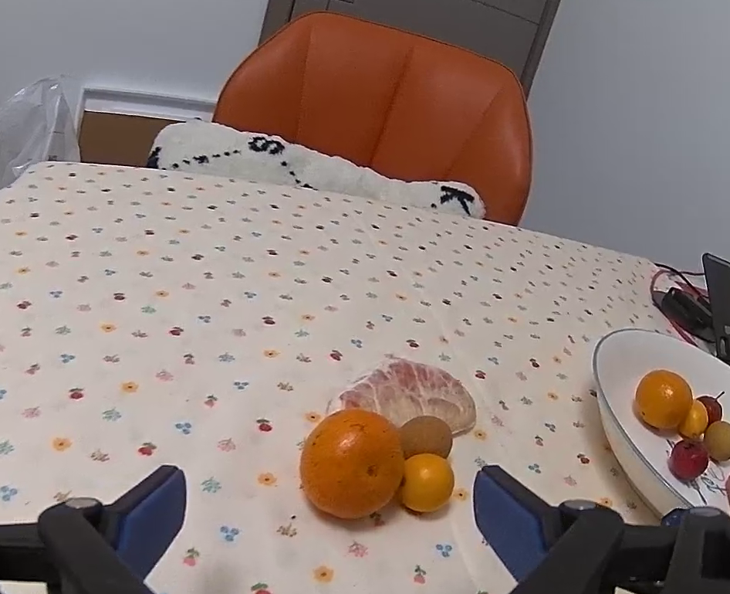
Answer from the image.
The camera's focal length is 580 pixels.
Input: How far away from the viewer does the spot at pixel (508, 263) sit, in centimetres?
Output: 51.6
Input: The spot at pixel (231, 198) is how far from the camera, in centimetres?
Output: 46.9
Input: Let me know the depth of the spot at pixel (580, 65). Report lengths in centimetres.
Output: 153.4
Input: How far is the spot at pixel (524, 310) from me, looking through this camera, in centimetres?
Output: 43.9
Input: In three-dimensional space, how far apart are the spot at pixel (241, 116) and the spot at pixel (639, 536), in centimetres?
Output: 80.9
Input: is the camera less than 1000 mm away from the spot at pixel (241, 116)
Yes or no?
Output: yes
